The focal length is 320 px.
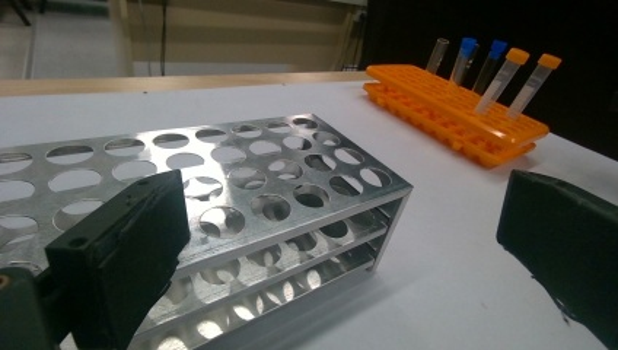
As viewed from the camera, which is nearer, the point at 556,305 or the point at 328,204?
the point at 328,204

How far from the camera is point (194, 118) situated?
355mm

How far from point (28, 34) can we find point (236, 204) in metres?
3.268

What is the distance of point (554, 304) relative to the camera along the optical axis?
0.765ft

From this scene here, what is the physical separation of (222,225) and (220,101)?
0.308 meters

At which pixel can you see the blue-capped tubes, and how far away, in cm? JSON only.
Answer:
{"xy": [464, 59], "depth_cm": 40.0}

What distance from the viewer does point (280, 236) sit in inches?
5.49

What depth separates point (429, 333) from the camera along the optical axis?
19.4 centimetres

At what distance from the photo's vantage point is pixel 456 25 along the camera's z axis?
1217 mm

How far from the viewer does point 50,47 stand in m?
2.276

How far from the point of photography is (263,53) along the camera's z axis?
1.721m

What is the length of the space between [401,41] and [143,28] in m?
1.143

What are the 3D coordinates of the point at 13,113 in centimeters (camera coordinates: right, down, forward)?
(-28.0, -5.9, 29.8)

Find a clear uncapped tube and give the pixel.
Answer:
[437, 56]

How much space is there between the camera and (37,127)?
0.940ft

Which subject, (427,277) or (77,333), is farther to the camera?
(427,277)

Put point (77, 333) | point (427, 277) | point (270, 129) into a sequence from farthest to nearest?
point (427, 277) > point (270, 129) > point (77, 333)

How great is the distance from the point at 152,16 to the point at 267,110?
4.191ft

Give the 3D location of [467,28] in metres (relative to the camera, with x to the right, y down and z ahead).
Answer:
(0.598, -0.555, 1.187)
